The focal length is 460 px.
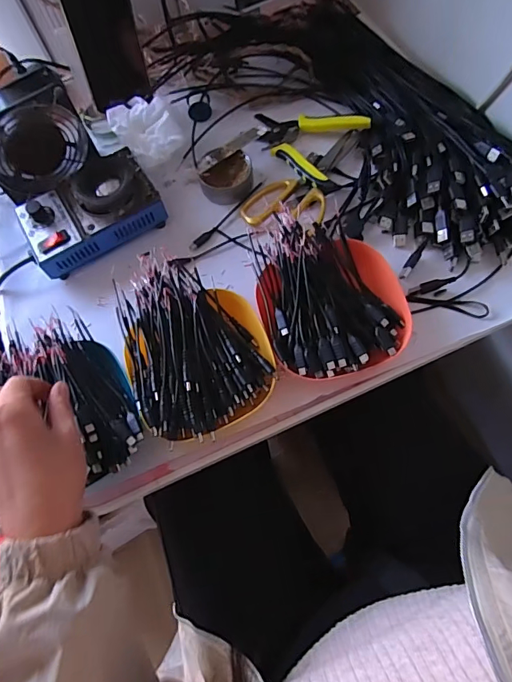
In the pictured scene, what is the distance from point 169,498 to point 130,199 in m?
0.33

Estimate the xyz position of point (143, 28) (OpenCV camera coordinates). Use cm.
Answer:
(-14.3, -39.8, 58.2)

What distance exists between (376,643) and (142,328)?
32.0 centimetres

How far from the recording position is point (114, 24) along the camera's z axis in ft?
1.74

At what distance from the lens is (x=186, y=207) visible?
54.7 cm

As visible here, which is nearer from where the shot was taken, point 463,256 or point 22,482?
point 22,482

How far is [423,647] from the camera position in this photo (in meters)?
0.26

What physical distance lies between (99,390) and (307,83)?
451mm

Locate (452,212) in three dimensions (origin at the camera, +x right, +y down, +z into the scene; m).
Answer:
(0.203, -0.133, 0.472)

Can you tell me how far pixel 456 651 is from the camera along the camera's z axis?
245 mm

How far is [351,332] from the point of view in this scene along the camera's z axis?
427mm

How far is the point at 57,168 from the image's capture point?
21.24 inches

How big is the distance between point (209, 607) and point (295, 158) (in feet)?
1.59

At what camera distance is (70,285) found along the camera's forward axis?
51.5 centimetres

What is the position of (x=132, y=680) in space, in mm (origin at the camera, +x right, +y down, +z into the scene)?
(-86, 236, 317)

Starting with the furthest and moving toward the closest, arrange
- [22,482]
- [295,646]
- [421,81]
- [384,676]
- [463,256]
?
[421,81], [463,256], [295,646], [22,482], [384,676]

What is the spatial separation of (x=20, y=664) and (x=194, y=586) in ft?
0.65

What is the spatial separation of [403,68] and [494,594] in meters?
0.57

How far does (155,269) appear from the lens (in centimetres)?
45.9

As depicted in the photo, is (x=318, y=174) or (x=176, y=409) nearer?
(x=176, y=409)

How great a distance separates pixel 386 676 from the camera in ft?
0.83

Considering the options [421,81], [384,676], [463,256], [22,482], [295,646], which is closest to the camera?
[384,676]

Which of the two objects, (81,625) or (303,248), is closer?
(81,625)
